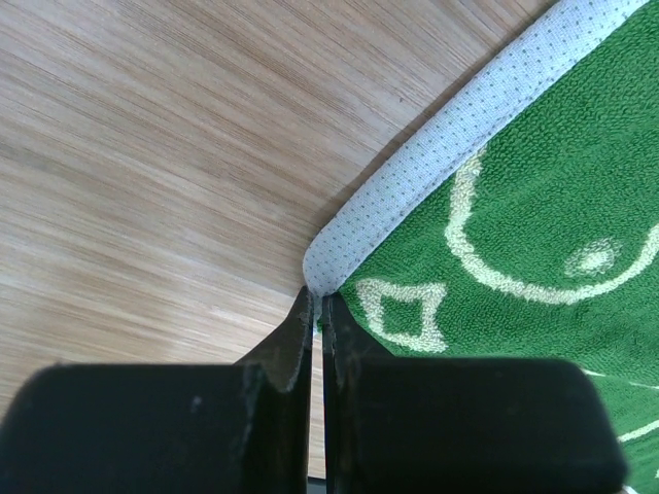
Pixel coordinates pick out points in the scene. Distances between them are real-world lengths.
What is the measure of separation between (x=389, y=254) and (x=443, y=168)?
3.5 cm

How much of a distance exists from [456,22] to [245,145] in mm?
64

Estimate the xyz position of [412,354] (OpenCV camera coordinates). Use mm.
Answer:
(35, 45, 174)

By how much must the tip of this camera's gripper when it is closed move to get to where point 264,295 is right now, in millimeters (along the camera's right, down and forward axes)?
(-22, -1, 3)

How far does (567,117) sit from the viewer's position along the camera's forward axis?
11.9cm

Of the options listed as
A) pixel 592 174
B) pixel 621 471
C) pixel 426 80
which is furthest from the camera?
pixel 592 174

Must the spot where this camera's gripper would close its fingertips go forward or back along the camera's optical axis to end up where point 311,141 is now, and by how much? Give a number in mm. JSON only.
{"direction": "back", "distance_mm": 33}

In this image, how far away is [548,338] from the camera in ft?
0.595

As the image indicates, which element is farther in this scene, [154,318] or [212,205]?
[154,318]

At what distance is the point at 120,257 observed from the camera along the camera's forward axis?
134 mm

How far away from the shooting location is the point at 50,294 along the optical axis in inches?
5.52

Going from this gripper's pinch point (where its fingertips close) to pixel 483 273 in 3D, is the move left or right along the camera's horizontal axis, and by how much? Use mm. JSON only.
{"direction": "right", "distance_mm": 62}

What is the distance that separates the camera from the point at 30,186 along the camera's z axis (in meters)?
0.114

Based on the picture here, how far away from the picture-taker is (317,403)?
201 millimetres

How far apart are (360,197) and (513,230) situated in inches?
2.27

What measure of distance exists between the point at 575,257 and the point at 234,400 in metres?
0.160

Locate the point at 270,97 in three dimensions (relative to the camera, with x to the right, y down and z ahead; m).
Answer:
(-0.016, -0.040, 0.107)

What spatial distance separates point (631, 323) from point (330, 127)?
0.171 m

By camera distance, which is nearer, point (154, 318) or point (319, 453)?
point (154, 318)

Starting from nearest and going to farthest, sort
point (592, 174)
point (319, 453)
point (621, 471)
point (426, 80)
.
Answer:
point (621, 471), point (426, 80), point (592, 174), point (319, 453)

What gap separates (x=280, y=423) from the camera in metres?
0.048

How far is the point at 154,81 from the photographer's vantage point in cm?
10.1

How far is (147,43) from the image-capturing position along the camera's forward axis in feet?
0.313

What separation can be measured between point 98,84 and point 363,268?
0.096 metres

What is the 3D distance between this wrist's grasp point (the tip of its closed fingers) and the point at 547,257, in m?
0.088

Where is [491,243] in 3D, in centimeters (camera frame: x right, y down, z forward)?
(5.8, -0.2, 14.5)

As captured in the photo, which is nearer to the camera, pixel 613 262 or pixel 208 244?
pixel 208 244
